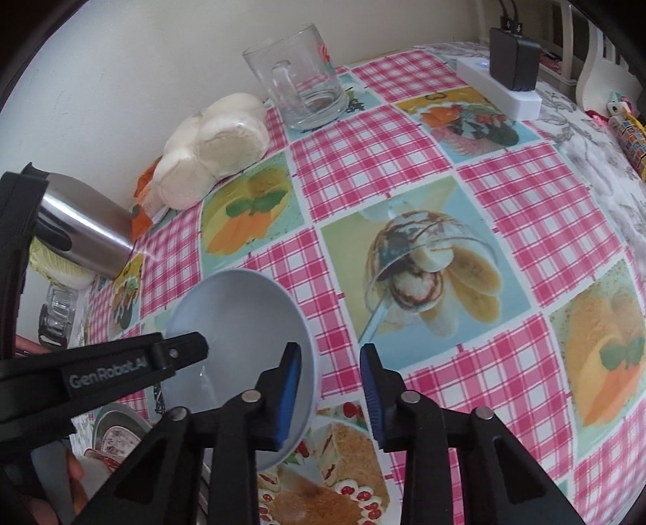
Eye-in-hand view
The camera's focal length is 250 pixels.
(1) Of the two, the spot at (138, 276) and the spot at (294, 347), which one is farther back?
A: the spot at (138, 276)
B: the spot at (294, 347)
Solution: A: the spot at (138, 276)
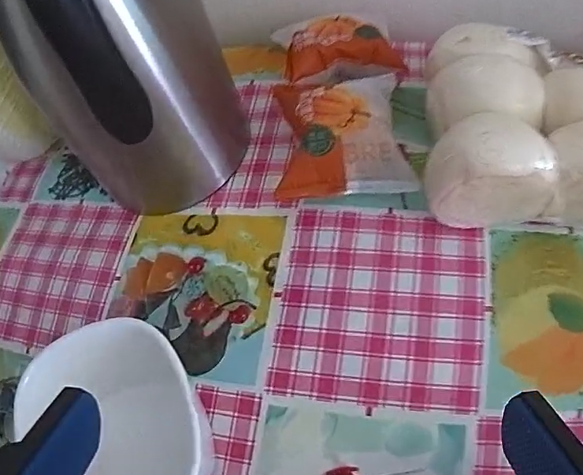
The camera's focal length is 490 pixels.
(2) Of the two, the spot at (59, 355) and the spot at (192, 114), which one is farther back?
A: the spot at (192, 114)
B: the spot at (59, 355)
Solution: A: the spot at (192, 114)
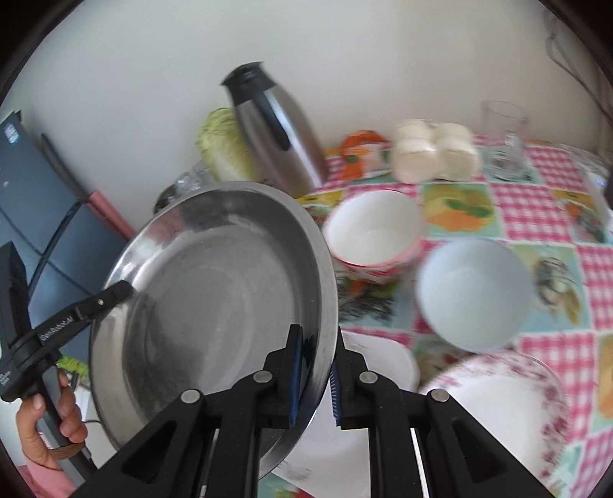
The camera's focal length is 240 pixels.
(3) Of the two, the spot at (195, 357) and the spot at (174, 230), which one is farther back?
A: the spot at (195, 357)
B: the spot at (174, 230)
Solution: B: the spot at (174, 230)
